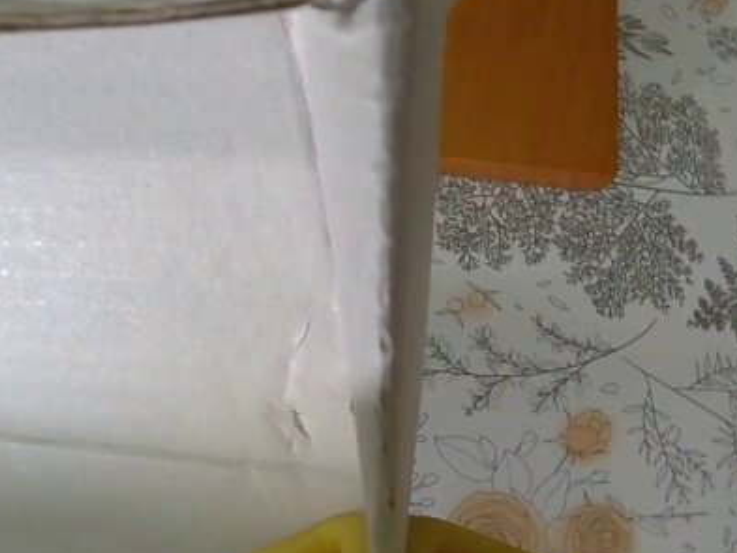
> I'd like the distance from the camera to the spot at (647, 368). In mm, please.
The depth is 292 mm.
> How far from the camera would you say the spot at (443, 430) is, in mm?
Estimated at 278 mm.
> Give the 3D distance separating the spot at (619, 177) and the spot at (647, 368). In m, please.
Straight line: 0.080 m.
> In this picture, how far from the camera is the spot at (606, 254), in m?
Looks like 0.299 m.
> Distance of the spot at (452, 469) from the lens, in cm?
About 27.5 cm from the camera.
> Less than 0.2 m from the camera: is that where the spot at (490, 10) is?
no
